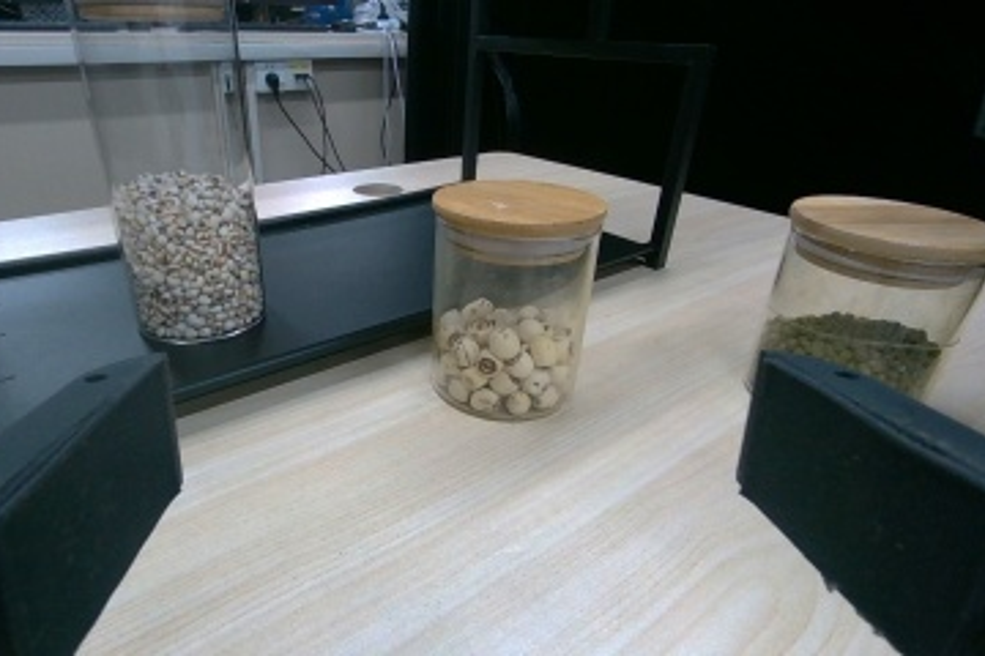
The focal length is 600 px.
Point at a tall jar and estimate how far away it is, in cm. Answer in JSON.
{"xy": [154, 47], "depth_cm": 24.1}
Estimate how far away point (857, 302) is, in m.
0.234
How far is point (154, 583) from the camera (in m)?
0.182
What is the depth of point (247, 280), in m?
0.305
